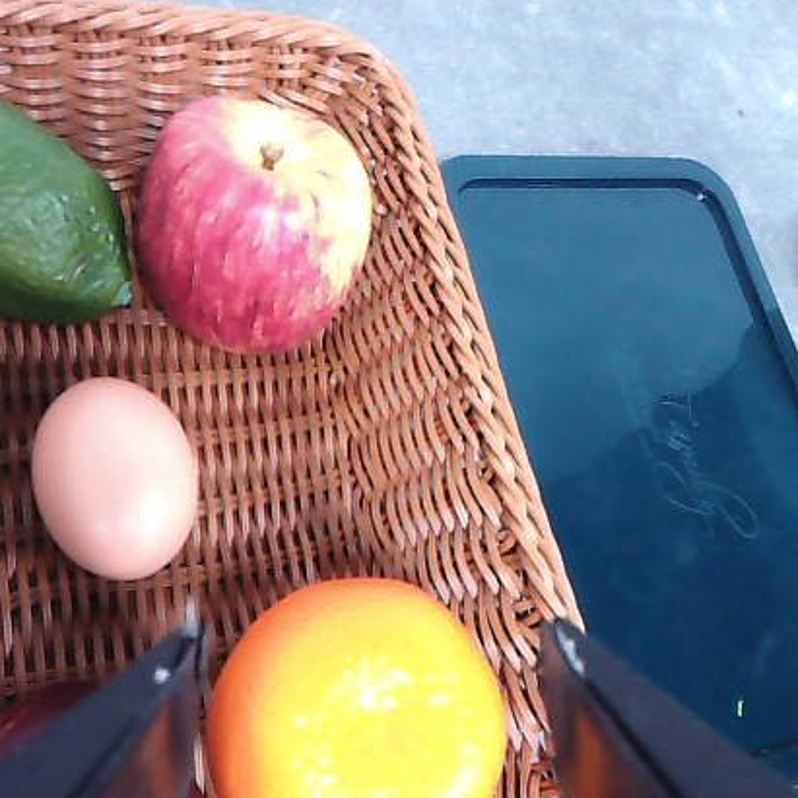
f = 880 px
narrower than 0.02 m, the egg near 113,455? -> No.
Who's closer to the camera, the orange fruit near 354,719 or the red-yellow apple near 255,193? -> The orange fruit.
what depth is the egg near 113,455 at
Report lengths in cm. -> 23.9 cm.
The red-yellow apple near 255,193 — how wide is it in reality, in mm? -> 67 mm.
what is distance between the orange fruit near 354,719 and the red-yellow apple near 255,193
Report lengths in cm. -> 14.3 cm.
